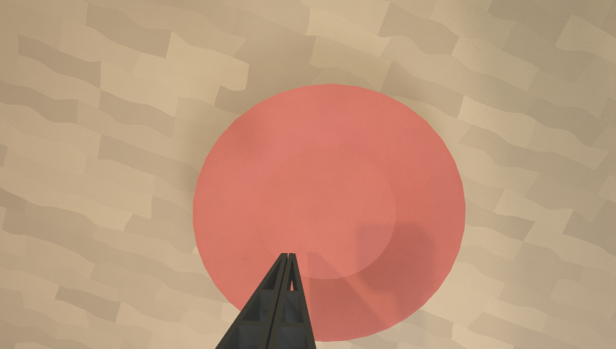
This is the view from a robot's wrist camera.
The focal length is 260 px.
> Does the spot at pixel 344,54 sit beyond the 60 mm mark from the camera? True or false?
true
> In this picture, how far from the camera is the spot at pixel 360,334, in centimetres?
about 15.8 cm
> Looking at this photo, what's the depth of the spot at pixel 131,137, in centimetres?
about 15.4 cm
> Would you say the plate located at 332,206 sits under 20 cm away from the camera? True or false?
true
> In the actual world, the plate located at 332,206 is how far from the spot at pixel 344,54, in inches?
about 3.4 in
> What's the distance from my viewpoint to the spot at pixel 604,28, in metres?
about 0.139 m
